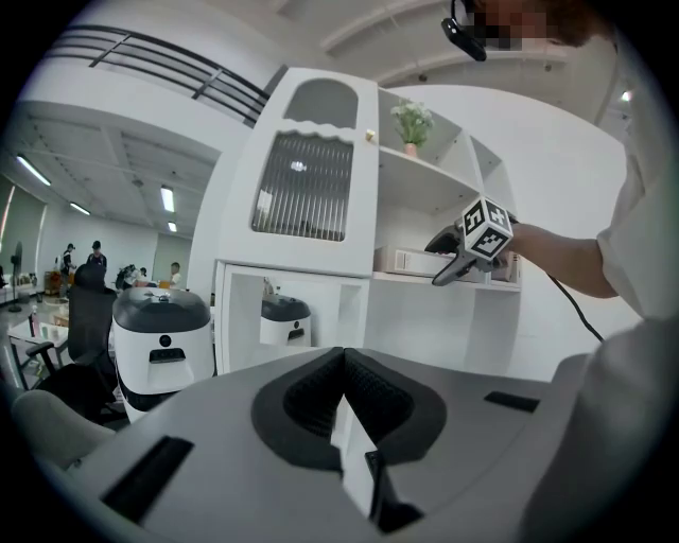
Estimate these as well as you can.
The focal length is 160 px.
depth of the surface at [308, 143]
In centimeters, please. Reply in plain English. Around 29.6 cm.
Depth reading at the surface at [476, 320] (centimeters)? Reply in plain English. Its depth is about 64.8 cm.
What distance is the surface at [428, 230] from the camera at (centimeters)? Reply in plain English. The depth is 62.0 cm.
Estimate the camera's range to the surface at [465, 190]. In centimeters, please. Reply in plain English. Looks like 41.9 cm.
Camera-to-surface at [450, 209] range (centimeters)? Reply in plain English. Its depth is about 54.3 cm.
